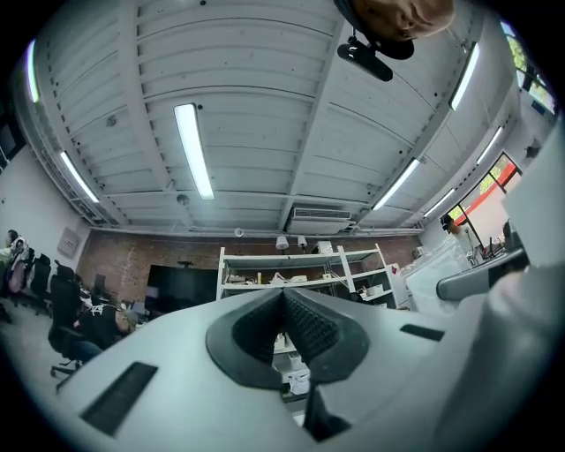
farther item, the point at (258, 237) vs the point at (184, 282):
point at (258, 237)
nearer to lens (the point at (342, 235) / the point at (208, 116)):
point at (208, 116)
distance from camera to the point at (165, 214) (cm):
238
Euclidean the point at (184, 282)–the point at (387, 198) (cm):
360
